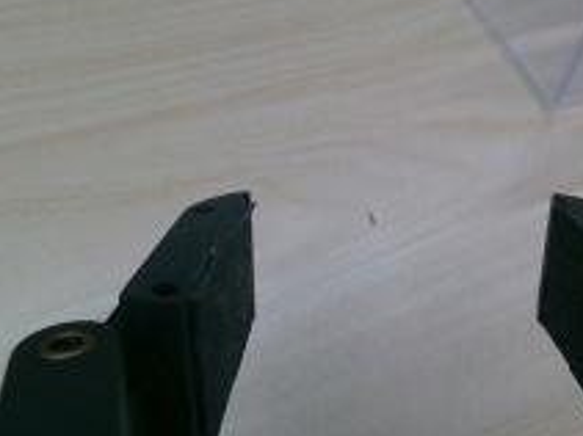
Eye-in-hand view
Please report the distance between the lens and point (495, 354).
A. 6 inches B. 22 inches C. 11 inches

A.

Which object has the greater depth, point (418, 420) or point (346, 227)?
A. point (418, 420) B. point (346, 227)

B.

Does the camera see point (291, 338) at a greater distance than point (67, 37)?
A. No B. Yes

A.

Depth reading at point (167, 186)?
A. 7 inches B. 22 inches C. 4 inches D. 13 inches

A.

